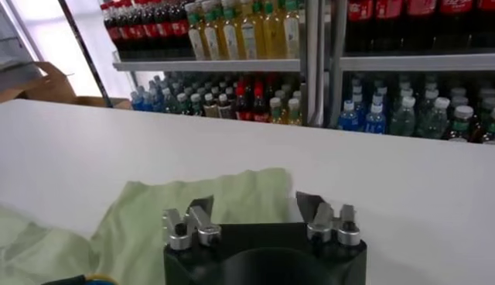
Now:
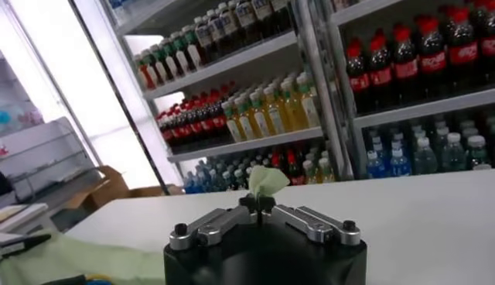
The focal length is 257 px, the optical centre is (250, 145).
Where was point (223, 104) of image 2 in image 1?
[187, 6]
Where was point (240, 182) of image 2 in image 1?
[196, 109]
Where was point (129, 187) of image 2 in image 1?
[76, 94]
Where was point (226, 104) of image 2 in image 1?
[191, 5]
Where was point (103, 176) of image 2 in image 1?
[44, 75]
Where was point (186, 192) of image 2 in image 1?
[134, 108]
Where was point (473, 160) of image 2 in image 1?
[451, 132]
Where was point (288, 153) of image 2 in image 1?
[256, 85]
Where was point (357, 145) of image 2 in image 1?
[334, 91]
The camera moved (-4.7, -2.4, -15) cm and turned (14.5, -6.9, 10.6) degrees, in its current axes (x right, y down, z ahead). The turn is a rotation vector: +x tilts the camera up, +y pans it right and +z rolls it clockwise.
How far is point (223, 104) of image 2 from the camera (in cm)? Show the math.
In image 1: (187, 6)
Lens distortion: small
Corrected for the turn = (187, 6) rotated by (-14.5, 6.9, -10.6) degrees = (207, 93)
Shift in x = 207 − 223 = -16 px
Pixels from centre = 207 − 250 = -43 px
Depth = (focal length × move right − pixels from centre × move ahead) / shift = (257 × (-4.7) − (-43) × (-15)) / (-16) = (-1207.9 − 645) / (-16) = -1852.9 / (-16) = 115.8 cm
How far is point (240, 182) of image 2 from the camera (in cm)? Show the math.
In image 1: (196, 109)
Lens distortion: small
Corrected for the turn = (196, 109) rotated by (-14.5, 6.9, -10.6) degrees = (228, 182)
Shift in x = 228 − 240 = -12 px
Pixels from centre = 228 − 250 = -22 px
Depth = (focal length × move right − pixels from centre × move ahead) / shift = (257 × (-4.7) − (-22) × (-15)) / (-12) = (-1207.9 − 330) / (-12) = -1537.9 / (-12) = 128.2 cm
